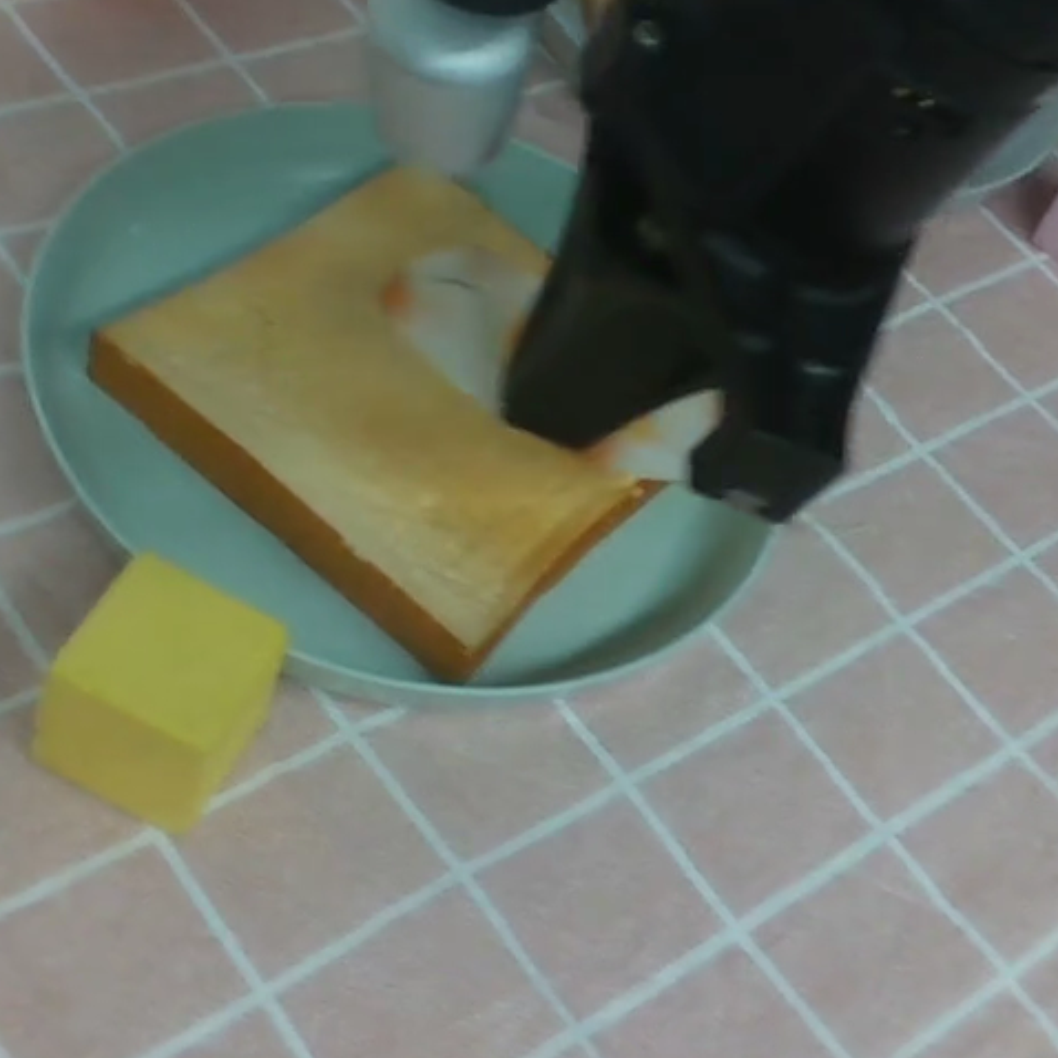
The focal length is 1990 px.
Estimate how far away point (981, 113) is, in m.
0.327
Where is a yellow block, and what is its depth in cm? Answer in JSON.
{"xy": [169, 662], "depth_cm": 40.1}
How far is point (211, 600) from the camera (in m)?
0.409
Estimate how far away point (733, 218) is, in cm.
34.1
